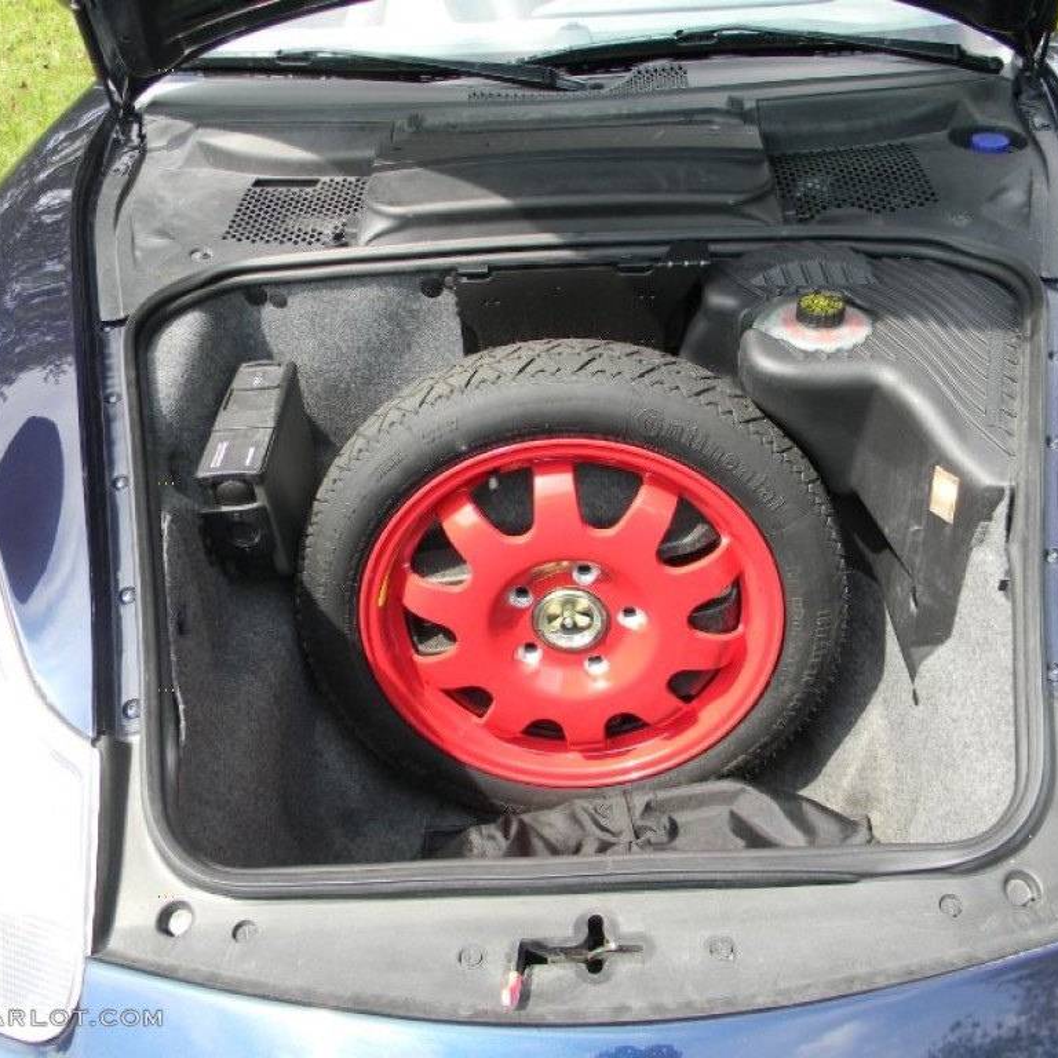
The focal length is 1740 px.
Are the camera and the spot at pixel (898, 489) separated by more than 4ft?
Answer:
yep
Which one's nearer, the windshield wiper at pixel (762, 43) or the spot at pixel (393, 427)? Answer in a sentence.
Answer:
Pretty sure it's the spot at pixel (393, 427).
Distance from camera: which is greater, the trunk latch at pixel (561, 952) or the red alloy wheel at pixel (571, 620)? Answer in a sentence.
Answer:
The red alloy wheel is further.
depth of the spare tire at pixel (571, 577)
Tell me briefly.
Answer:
About 6.3ft from the camera.
